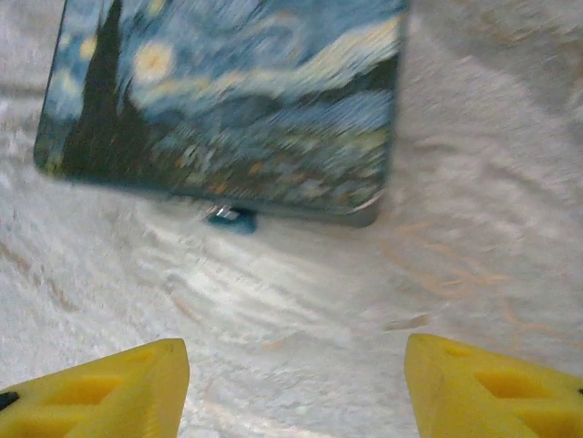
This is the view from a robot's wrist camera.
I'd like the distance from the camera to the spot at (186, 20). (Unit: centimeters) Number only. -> 16.5
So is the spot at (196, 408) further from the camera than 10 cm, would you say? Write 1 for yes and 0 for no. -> 1
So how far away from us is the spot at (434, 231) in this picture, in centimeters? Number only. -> 19.8
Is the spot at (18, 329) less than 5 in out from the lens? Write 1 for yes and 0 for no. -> 0
